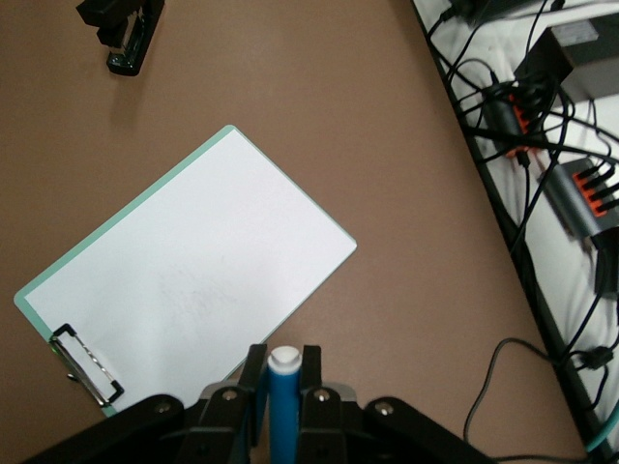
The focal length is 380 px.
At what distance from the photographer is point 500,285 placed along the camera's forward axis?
16.94 inches

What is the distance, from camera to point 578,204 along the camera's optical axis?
0.44 m

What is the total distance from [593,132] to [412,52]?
0.26m

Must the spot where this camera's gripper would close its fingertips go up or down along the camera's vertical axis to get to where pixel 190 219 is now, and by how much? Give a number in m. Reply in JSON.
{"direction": "up", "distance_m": 0.075}

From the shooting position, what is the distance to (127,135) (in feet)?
1.50

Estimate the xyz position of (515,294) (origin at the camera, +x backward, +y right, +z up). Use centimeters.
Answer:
(-42.9, 23.5, -7.0)

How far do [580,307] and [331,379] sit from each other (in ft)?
1.01

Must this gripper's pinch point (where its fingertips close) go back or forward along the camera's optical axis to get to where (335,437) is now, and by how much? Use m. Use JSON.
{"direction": "back", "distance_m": 0.071}

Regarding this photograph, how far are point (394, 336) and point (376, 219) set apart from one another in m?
0.14

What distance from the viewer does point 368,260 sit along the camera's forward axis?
1.409 ft

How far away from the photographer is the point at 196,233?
42.5 cm

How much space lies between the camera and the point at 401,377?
15.56 inches

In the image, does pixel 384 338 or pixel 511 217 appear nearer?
pixel 384 338

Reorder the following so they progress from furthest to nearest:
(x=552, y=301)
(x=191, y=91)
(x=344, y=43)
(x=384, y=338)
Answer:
(x=344, y=43) → (x=191, y=91) → (x=552, y=301) → (x=384, y=338)

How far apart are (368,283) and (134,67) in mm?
399

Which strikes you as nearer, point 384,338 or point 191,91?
point 384,338

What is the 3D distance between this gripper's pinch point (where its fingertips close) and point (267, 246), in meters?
0.27

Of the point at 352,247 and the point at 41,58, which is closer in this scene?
the point at 352,247

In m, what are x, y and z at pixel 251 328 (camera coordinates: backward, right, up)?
(-0.398, -0.064, -0.101)

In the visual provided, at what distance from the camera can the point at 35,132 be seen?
1.476 ft

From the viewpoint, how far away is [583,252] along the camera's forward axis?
0.46 meters

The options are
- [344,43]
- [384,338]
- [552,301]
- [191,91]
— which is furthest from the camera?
[344,43]

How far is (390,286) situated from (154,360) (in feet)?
0.86

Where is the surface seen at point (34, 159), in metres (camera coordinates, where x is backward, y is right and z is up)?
(-0.440, -0.330, 0.088)

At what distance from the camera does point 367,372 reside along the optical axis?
0.39 m

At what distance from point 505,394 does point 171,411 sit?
15.67 inches

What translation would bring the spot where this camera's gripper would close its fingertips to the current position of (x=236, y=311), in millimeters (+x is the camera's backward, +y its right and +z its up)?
(-238, -70, -24)
